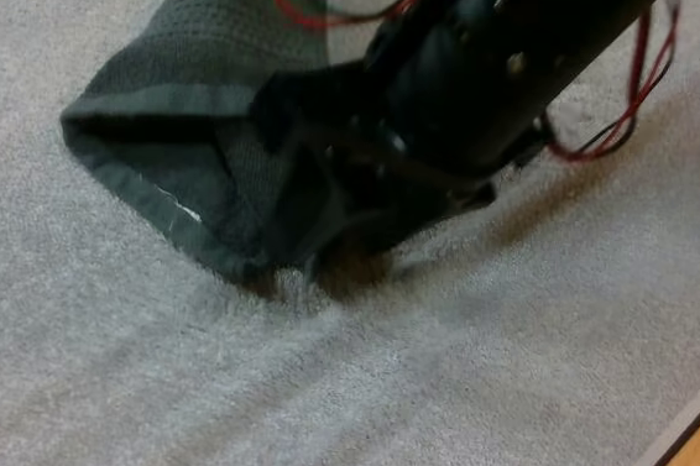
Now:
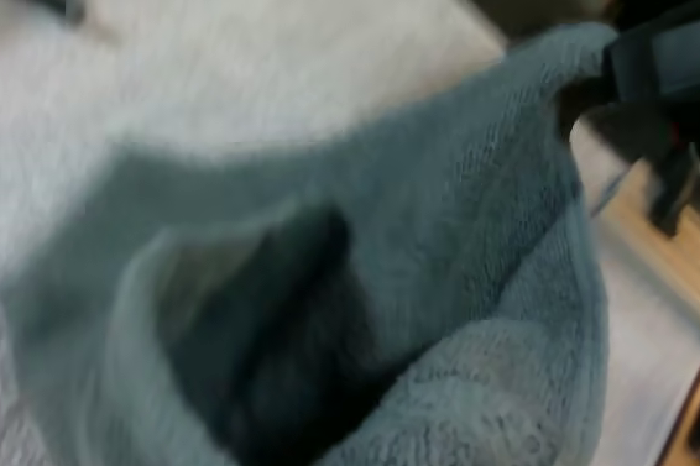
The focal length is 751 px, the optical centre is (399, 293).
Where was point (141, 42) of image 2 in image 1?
out of view
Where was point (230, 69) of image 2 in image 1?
out of view
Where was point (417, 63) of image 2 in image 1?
out of view
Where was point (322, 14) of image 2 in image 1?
out of view
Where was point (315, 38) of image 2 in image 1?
out of view
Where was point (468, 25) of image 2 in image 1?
out of view
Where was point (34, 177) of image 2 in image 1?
out of view
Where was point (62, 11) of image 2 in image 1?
out of view
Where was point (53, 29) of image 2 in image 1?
out of view
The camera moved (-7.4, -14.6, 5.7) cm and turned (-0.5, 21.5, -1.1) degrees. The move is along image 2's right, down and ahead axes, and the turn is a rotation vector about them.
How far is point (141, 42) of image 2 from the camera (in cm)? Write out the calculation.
Match in image 1: out of view, so can't triangulate
Depth by eye ≈ 34.7 cm
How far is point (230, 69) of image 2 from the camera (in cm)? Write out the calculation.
Match in image 1: out of view, so can't triangulate
Depth by eye ≈ 36.7 cm
